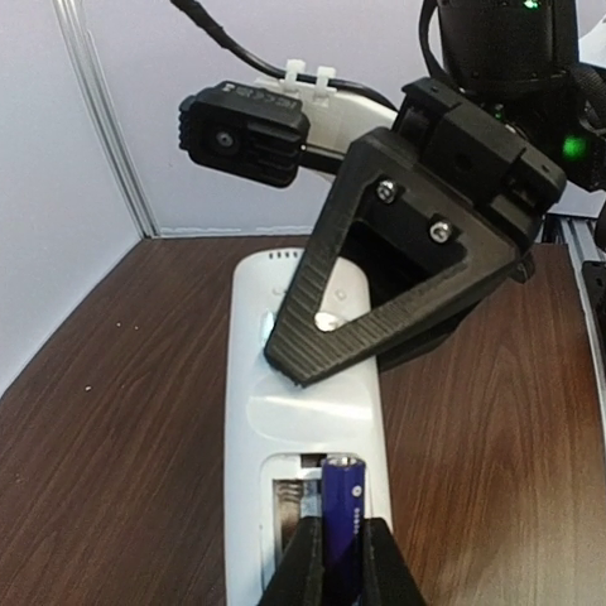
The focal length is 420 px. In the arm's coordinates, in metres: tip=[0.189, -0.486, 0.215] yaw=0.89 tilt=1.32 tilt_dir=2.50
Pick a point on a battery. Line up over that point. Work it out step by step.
Battery: pixel (342, 472)
Where the gripper would land: (342, 535)
Error right in the picture ≈ 0.002 m
Error up in the picture ≈ 0.008 m
Picture right, in the arm's axes = (cos(yaw), sin(yaw)) = (cos(0.89), sin(0.89)) = (0.629, 0.777)
Picture up, in the arm's axes = (-sin(yaw), cos(yaw)) = (-0.777, 0.629)
Move = error right * picture right + error up * picture up = 0.002 * (0.629, 0.777) + 0.008 * (-0.777, 0.629) = (-0.005, 0.007) m
Goal = tip + move = (0.189, -0.486) + (-0.005, 0.007) = (0.184, -0.479) m
Length of the move = sqrt((-0.005)^2 + 0.007^2) = 0.009 m
Lined up already (within 0.02 m)? 0.009 < 0.02, so yes
